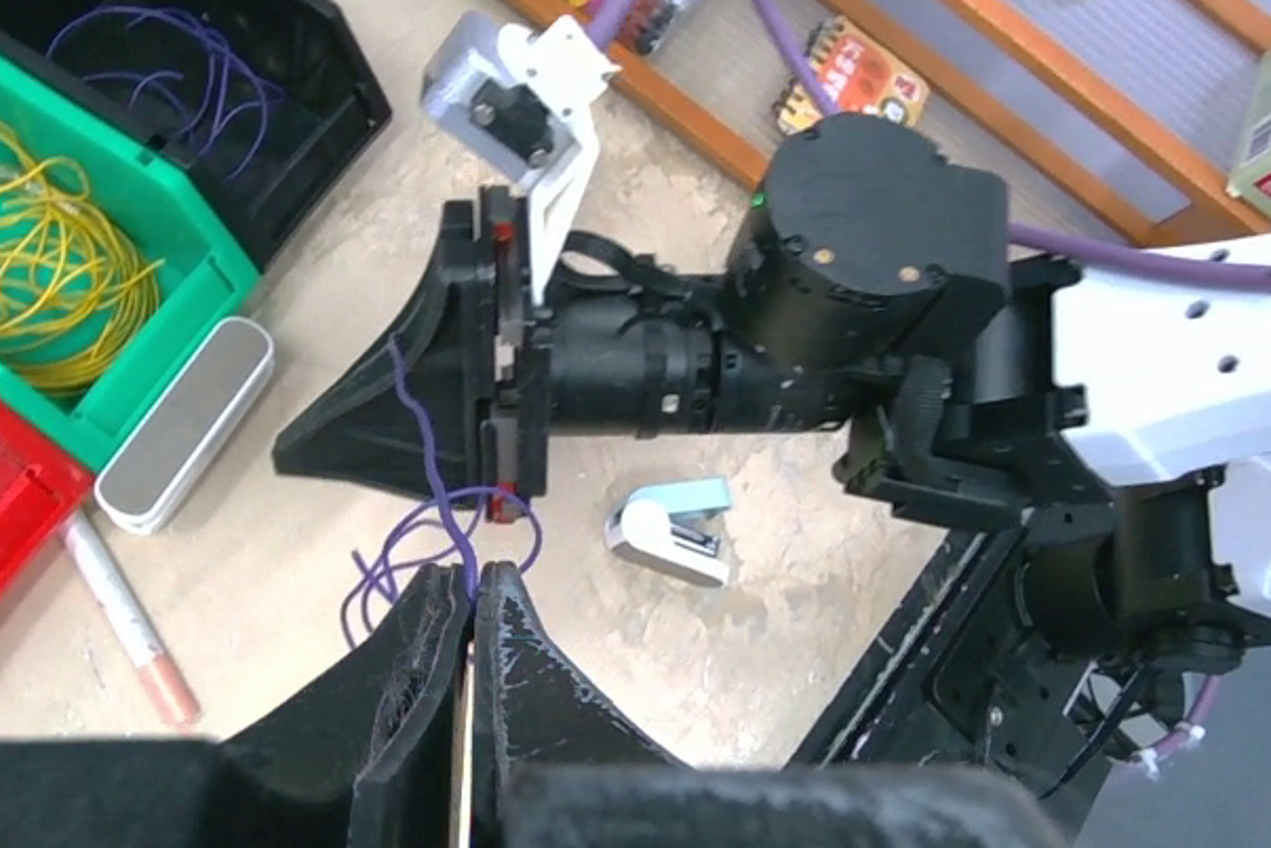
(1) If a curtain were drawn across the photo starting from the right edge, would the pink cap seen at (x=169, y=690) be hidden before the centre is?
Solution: no
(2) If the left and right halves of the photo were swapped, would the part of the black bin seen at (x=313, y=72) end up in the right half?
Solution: yes
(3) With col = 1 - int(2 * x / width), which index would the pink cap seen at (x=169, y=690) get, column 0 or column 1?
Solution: column 1
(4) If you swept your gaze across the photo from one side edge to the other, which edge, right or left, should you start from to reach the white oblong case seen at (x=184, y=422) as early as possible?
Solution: left
